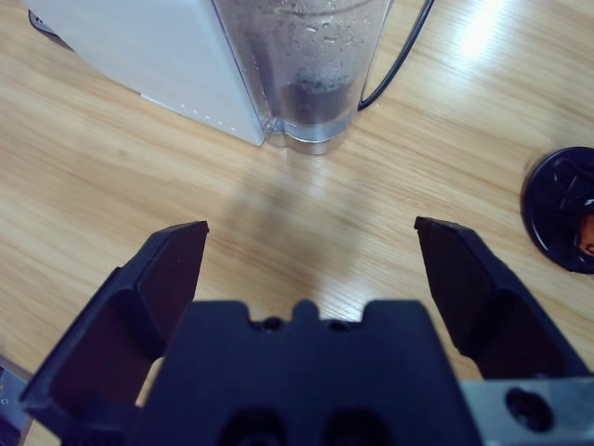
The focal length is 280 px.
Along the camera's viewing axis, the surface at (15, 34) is 27.1 cm out.
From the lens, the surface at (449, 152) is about 24.6 cm away.
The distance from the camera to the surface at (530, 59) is 25.3 cm.
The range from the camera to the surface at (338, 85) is 15.7 cm.
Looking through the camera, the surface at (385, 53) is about 25.7 cm away.
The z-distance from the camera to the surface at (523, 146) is 24.5 cm.
